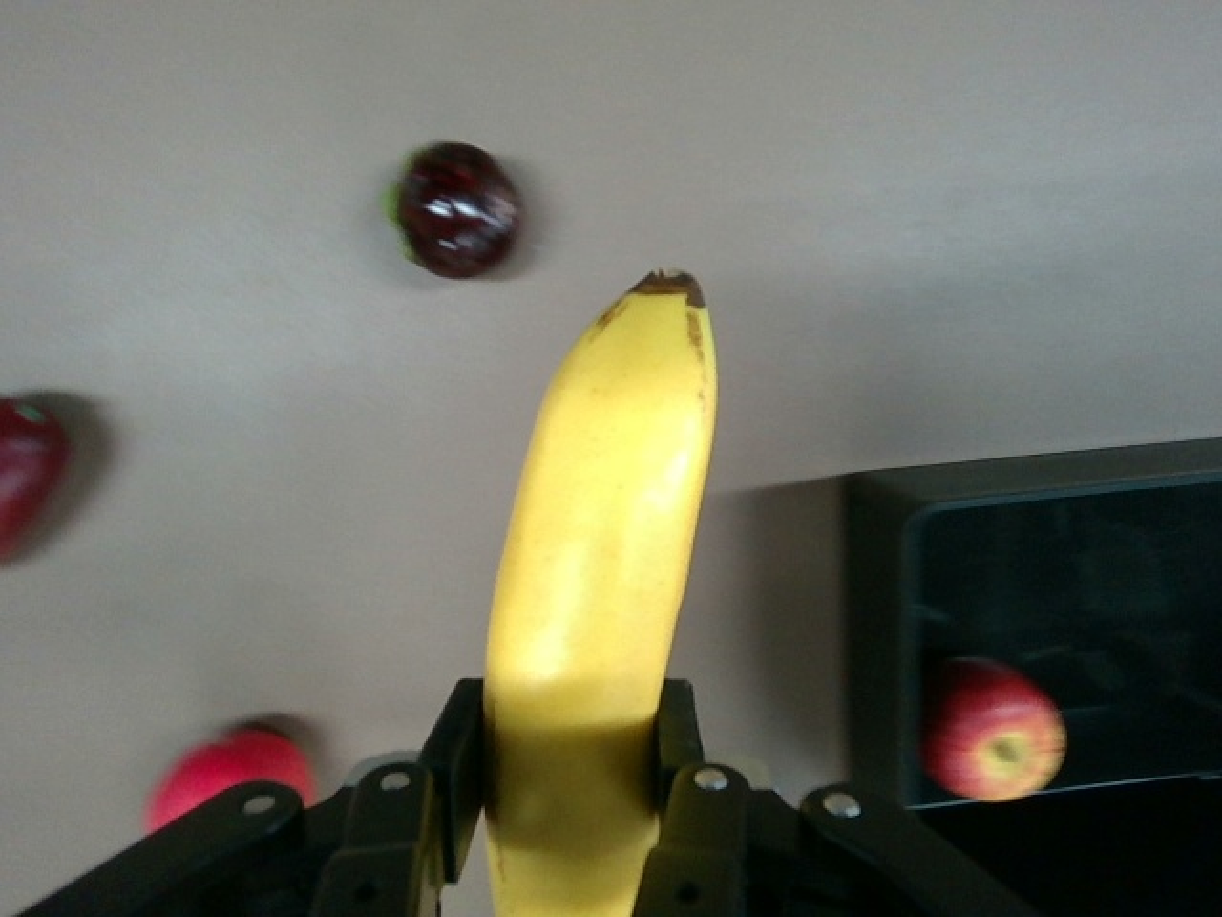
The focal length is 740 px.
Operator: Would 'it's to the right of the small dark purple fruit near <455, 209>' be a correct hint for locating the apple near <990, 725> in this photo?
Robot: yes
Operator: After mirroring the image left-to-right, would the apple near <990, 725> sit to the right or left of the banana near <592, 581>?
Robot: left
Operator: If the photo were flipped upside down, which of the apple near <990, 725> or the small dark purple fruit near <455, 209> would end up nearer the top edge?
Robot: the apple
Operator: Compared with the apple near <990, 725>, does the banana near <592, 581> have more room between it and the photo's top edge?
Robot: no
